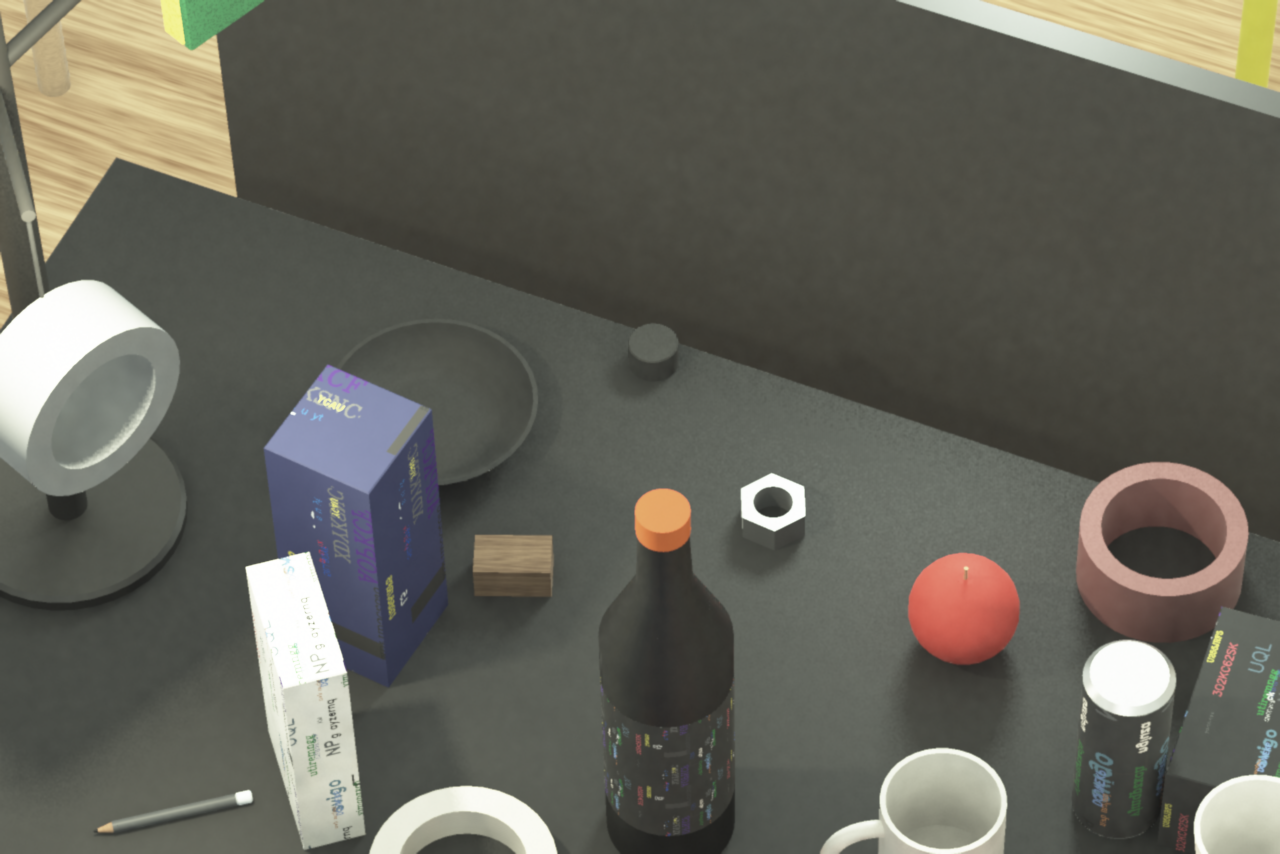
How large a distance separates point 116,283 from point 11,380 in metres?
0.485

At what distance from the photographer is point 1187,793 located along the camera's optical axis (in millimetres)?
2822

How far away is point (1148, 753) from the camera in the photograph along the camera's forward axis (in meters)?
2.806

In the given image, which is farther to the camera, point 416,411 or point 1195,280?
point 1195,280

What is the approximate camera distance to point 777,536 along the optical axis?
3.001 m

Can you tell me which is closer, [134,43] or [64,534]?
[64,534]

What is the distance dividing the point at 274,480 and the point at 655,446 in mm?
313

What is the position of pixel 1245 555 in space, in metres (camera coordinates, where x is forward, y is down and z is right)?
(2.959, 0.078, 0.366)

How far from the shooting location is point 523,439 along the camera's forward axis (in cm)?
303.5

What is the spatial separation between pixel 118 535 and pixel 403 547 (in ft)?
0.727

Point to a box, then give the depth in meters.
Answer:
(306, 700), 2.767 meters

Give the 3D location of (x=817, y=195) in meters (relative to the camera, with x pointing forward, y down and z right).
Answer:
(3.204, -0.152, 0.116)

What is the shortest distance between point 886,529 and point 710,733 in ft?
0.972

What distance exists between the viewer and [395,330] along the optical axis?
10.146 ft

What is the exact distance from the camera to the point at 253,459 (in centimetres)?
306.3

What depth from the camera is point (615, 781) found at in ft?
9.249

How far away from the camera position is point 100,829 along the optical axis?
2.887 m

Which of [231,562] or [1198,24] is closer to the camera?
[231,562]
